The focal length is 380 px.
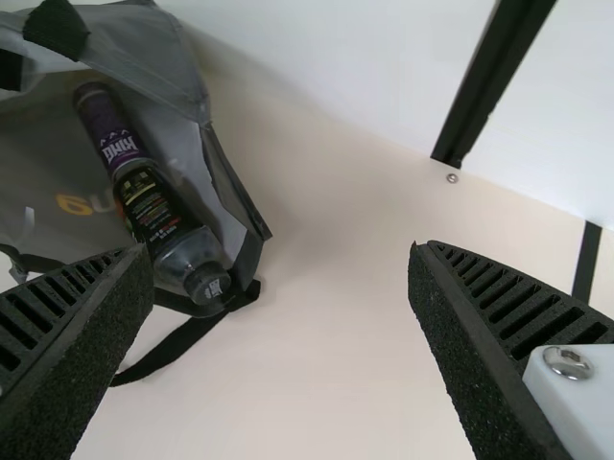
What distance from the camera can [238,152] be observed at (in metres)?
0.488

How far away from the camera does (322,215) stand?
44.4 cm

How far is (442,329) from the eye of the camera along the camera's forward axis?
90mm

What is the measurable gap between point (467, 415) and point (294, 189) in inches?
15.69

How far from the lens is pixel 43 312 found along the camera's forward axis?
7.9 cm

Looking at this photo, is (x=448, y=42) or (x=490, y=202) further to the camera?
(x=490, y=202)

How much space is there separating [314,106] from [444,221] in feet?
0.768

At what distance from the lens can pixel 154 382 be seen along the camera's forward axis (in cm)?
35.2

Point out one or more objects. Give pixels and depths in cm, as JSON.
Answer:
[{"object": "purple can", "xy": [114, 139], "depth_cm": 42.9}, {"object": "dark-labelled bottle", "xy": [157, 215], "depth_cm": 36.3}]

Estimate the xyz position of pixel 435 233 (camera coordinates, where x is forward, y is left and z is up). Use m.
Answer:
(0.433, -0.146, -0.004)

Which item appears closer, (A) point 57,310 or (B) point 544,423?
(B) point 544,423

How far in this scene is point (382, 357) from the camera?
36.5cm

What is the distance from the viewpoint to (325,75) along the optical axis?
46.6cm

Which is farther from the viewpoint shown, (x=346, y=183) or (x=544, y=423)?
(x=346, y=183)

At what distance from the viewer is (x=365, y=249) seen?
0.422 metres

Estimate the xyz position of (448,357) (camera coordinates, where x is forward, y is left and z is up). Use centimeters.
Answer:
(8.6, -3.2, -3.0)

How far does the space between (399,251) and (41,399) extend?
15.28 inches

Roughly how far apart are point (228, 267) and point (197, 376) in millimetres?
106
